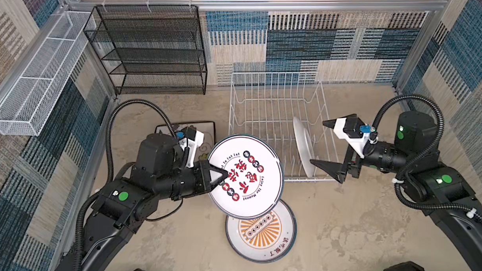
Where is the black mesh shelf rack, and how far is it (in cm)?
(144, 49), 111.7 cm
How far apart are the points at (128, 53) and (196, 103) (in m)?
0.312
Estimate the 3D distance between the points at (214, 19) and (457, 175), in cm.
82.2
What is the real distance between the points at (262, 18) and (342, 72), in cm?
42.5
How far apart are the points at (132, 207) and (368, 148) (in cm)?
43.7
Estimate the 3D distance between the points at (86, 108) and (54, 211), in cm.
36.1
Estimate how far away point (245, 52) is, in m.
1.143
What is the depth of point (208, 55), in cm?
114.9
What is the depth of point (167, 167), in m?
0.548
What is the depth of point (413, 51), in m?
1.108
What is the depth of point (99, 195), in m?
0.489
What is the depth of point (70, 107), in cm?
97.6
